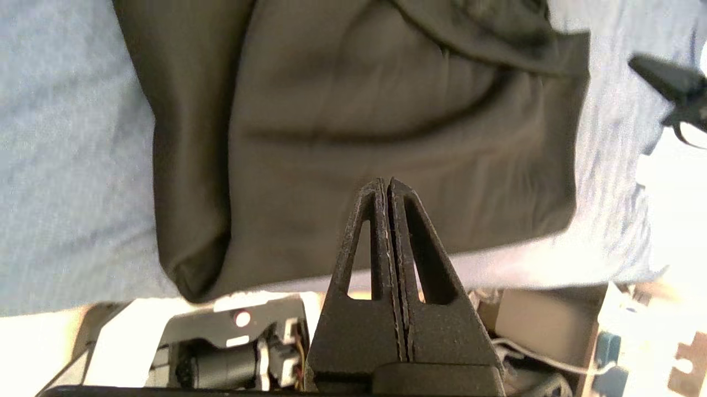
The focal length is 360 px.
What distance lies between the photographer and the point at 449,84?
0.348 metres

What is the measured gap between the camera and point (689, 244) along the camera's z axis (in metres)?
1.119

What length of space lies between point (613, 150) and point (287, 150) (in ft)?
2.377

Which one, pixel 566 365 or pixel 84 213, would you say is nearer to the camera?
pixel 84 213

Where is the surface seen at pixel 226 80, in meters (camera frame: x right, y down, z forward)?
(-0.079, -0.076, 0.222)

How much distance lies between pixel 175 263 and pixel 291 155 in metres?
0.101

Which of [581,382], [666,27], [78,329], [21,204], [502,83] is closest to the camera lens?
[21,204]

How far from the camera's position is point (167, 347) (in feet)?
2.062

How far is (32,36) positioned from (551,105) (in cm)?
52.1

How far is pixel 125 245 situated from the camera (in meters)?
0.245

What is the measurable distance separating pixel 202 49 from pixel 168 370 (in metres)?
0.663

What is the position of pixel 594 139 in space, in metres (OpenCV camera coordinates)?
(0.432, -0.114, 0.644)

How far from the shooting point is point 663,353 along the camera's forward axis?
4.069 ft

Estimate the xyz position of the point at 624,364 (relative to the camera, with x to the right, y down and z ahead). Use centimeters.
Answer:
(88.2, 52.9, 116.5)

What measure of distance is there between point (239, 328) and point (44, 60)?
1.877 ft

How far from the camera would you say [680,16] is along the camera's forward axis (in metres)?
0.800

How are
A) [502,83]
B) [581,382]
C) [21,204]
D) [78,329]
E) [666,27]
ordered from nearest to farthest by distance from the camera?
1. [21,204]
2. [502,83]
3. [78,329]
4. [666,27]
5. [581,382]

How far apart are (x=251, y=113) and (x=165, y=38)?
6.0cm

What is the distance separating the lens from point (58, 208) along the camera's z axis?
0.707ft

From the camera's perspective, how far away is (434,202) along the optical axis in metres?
0.357

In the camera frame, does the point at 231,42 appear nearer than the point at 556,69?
Yes

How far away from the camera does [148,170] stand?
23.5 centimetres

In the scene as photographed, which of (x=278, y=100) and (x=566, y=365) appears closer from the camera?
(x=278, y=100)
